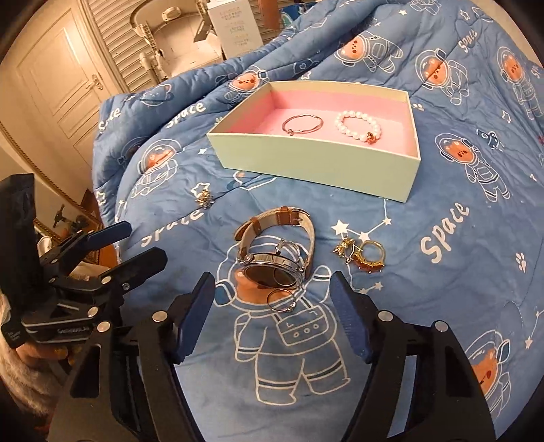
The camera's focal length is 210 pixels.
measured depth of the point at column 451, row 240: 0.122 metres
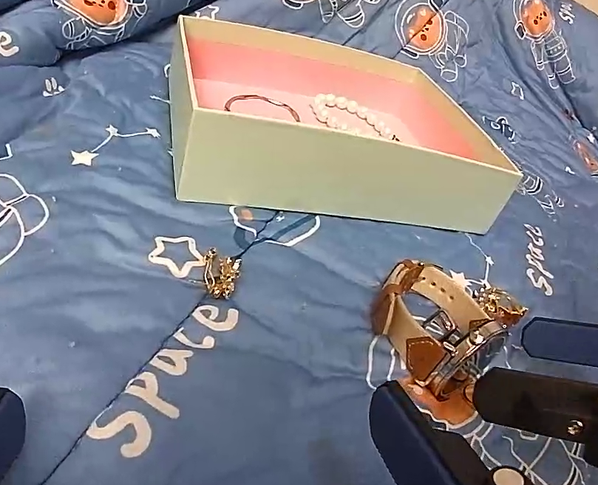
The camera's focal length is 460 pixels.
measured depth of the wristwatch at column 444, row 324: 0.206 metres
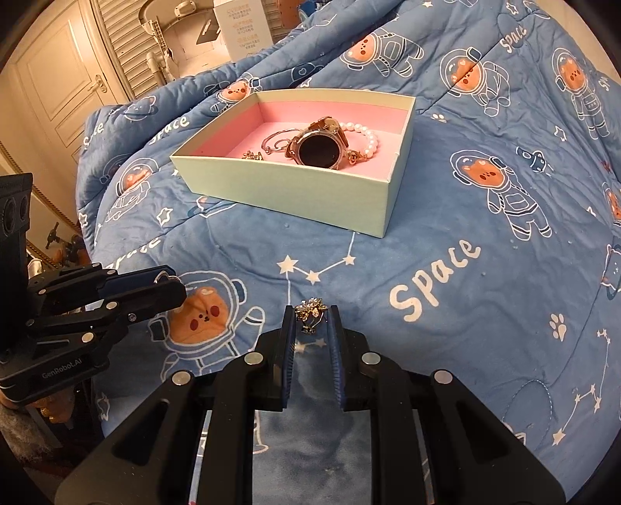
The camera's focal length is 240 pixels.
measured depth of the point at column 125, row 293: 0.104 metres
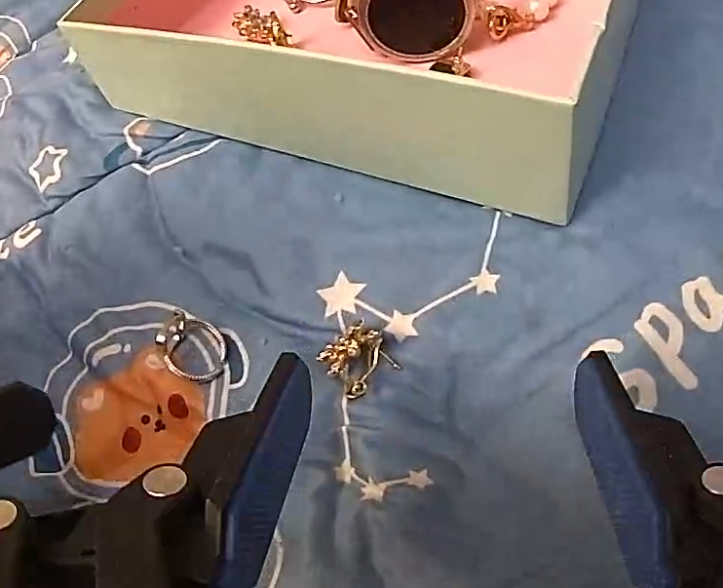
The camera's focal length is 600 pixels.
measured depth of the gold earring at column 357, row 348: 0.157 metres
